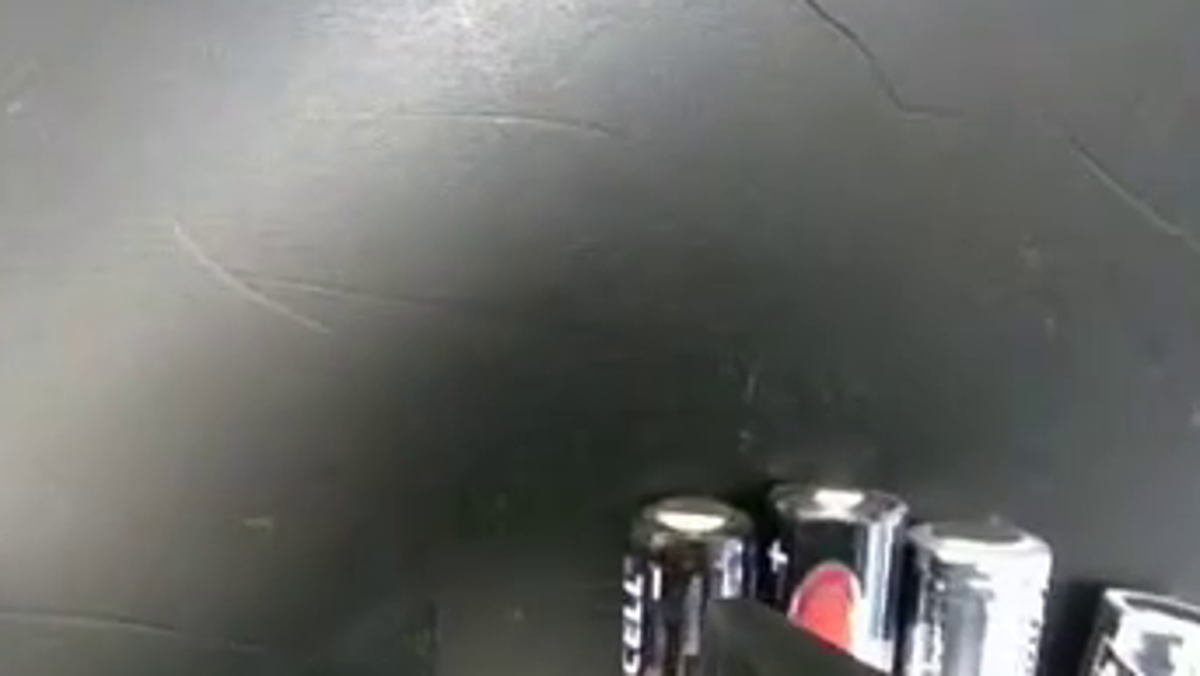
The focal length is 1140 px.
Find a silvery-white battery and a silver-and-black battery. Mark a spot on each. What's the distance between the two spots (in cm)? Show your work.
Silvery-white battery: pixel (981, 562), depth ≈ 10.8 cm
Silver-and-black battery: pixel (841, 527), depth ≈ 10.8 cm
Gap across the image ≈ 1.4 cm
Depth gap = 10.8 - 10.8 = 0.0 cm
Distance = √(gap across the image² + depth gap²) = √(1.4² + 0.0²) = 1.4 cm
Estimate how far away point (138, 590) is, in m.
0.130
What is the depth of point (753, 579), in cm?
11.2
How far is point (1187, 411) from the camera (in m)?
0.119
